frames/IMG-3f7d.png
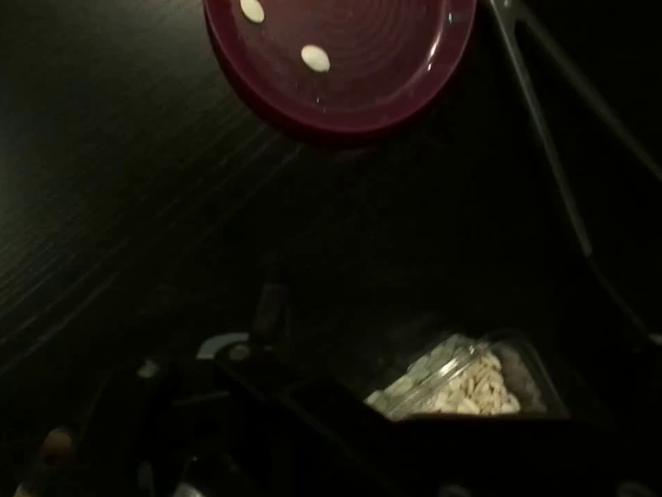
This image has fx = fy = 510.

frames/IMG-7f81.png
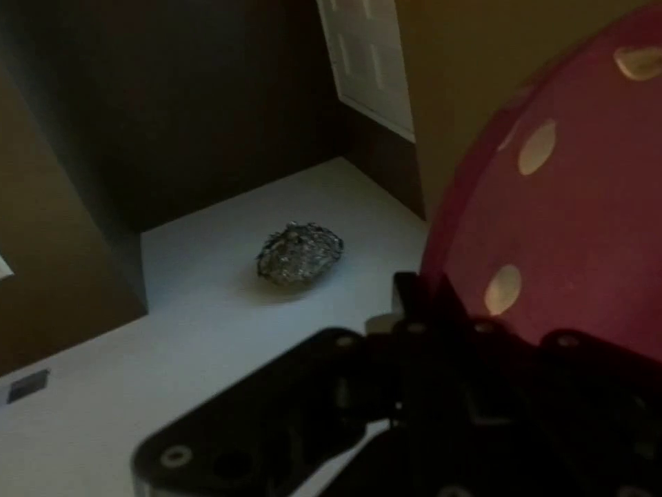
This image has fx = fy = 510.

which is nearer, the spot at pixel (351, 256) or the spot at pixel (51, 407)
the spot at pixel (51, 407)
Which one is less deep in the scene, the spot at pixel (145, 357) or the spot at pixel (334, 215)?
the spot at pixel (145, 357)
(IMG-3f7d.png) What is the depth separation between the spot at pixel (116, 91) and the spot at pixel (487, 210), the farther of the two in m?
about 0.079 meters
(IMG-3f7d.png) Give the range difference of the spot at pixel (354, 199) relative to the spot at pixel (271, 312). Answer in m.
about 0.232 meters
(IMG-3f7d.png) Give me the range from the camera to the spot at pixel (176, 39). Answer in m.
about 0.323 meters
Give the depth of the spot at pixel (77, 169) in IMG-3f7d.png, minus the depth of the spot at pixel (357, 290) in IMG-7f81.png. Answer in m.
-0.991 meters
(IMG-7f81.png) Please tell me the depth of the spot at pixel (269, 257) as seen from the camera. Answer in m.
about 1.384 meters
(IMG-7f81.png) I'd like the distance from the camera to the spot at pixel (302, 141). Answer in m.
about 1.765 meters
